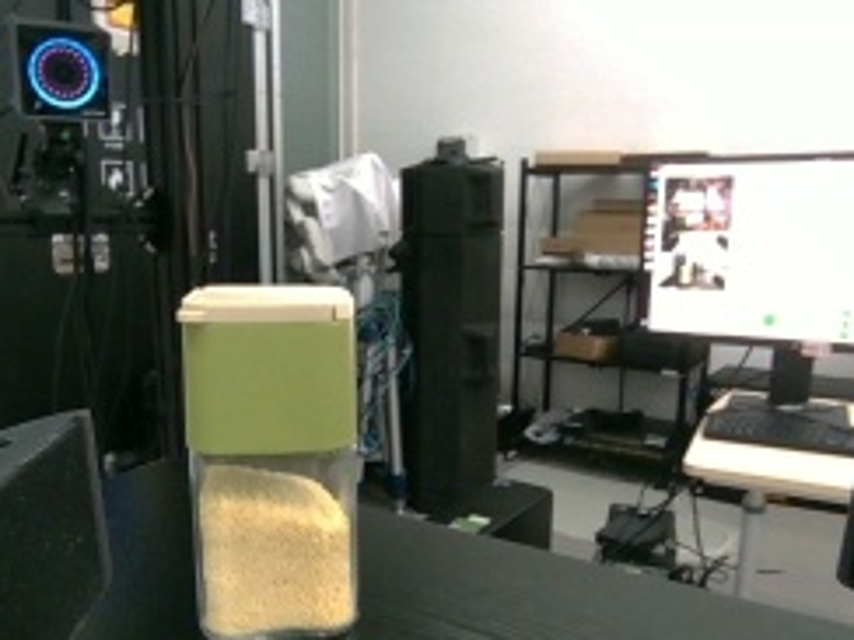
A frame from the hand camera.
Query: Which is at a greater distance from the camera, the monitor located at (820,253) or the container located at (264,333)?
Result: The monitor
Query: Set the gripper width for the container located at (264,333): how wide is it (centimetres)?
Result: Approximately 6.0 cm
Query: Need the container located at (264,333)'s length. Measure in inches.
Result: Approximately 5.0 in
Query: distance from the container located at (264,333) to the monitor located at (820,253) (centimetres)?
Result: Approximately 144.4 cm
